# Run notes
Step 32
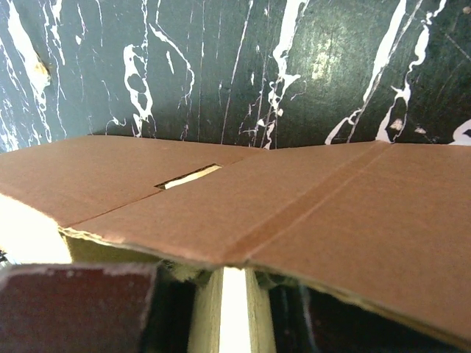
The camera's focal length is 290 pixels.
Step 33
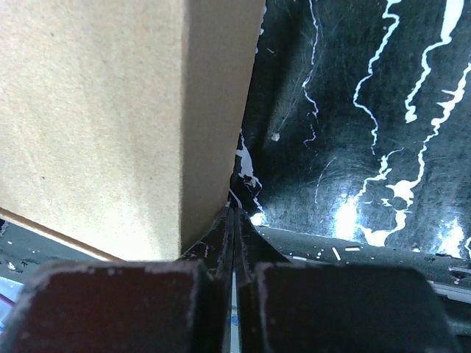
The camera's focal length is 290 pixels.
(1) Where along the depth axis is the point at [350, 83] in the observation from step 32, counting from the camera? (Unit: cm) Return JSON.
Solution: {"estimate_cm": 10.1}
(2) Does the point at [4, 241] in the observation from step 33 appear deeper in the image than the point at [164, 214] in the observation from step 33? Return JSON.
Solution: {"estimate": true}
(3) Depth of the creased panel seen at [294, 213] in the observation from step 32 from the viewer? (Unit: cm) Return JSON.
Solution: {"estimate_cm": 5.8}
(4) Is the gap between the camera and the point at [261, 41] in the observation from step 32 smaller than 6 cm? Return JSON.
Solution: {"estimate": false}
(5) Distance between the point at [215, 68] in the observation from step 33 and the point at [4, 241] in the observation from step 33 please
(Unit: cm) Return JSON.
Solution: {"estimate_cm": 32.3}
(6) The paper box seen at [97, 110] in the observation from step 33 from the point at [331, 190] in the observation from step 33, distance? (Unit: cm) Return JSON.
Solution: {"estimate_cm": 9.5}
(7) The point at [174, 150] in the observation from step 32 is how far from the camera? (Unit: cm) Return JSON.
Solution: {"estimate_cm": 14.0}
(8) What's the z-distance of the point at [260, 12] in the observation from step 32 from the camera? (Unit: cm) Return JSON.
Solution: {"estimate_cm": 11.0}
